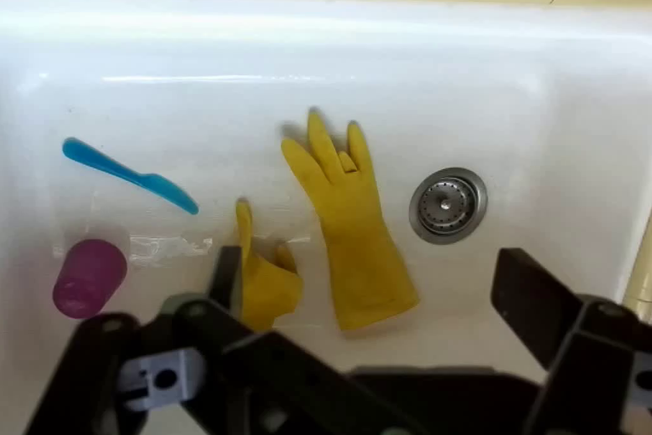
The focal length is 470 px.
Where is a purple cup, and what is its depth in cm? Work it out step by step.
Pixel: (93, 268)
Opposite edges: (70, 316), (107, 241)
Size in the image = sqrt((107 - 70)**2 + (316 - 241)**2) = 84 px
Real size ~ 10.1 cm
Distance = focal length * real size / size in the image = 470 * 10.1 / 84 = 56.5 cm
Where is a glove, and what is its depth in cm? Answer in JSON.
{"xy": [372, 286], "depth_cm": 64.2}
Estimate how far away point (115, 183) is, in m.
0.57
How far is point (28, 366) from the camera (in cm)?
59.2
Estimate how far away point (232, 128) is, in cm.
56.2
